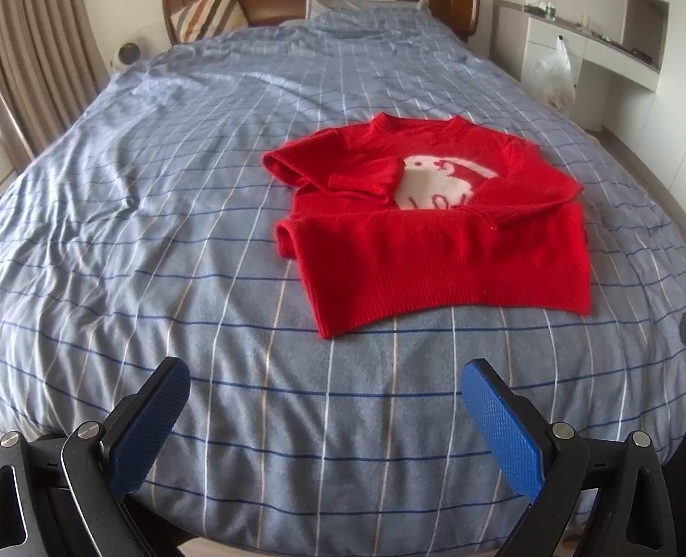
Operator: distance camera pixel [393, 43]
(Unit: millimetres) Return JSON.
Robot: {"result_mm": 987}
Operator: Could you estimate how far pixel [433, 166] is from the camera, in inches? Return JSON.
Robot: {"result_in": 16}
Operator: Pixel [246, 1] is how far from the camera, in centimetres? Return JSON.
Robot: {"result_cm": 125}
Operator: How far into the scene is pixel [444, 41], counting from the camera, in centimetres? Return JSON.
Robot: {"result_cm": 100}
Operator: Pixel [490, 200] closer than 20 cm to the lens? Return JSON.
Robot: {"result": false}
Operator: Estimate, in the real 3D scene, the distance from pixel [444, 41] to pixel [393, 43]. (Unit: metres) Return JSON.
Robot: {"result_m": 0.22}
